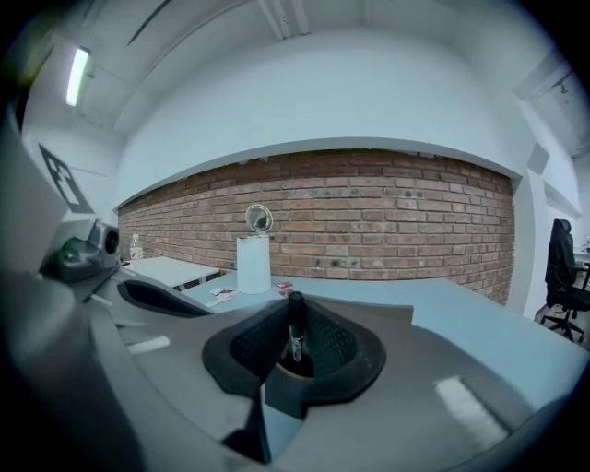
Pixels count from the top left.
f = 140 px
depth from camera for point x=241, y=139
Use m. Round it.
Its depth is about 0.63 m.
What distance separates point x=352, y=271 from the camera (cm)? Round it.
About 63 cm.
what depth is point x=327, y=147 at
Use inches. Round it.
The depth is 24 in.
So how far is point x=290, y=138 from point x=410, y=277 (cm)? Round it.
Estimated: 88 cm.
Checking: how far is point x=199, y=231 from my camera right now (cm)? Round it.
87 cm or so.
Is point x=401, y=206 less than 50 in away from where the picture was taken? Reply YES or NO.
YES
